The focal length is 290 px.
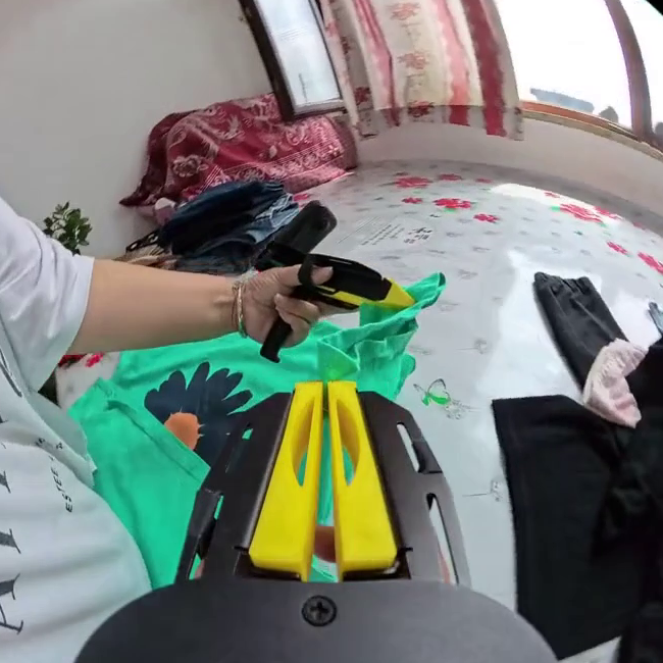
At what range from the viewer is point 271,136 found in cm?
157.1

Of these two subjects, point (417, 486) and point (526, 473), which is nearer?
point (417, 486)

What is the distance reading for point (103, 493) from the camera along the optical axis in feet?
1.125

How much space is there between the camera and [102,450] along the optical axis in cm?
42.4

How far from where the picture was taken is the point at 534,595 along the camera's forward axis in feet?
0.563

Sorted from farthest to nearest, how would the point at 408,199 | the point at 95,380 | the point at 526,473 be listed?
the point at 408,199, the point at 95,380, the point at 526,473

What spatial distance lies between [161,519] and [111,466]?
181 mm

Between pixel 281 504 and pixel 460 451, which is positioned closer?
pixel 281 504

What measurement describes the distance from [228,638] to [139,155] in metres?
2.220

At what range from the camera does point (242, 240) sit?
2.899ft

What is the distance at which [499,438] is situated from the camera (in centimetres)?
33.1

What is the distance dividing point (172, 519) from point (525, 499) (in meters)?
0.474

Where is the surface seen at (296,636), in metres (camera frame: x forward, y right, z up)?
(0.030, -0.005, -0.051)

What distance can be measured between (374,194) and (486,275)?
2.927 ft

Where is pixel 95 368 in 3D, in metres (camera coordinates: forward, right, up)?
(0.706, -0.732, -0.080)

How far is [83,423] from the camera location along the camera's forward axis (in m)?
0.493

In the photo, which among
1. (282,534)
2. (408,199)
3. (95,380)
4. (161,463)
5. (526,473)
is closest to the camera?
(282,534)

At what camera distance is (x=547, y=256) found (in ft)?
2.224

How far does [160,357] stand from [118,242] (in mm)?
1439

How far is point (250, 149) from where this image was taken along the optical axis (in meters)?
1.493

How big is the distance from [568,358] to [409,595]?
1.802ft

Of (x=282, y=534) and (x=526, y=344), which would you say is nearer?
(x=282, y=534)

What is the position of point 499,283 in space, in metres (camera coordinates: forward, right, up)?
(0.608, 0.384, 0.125)
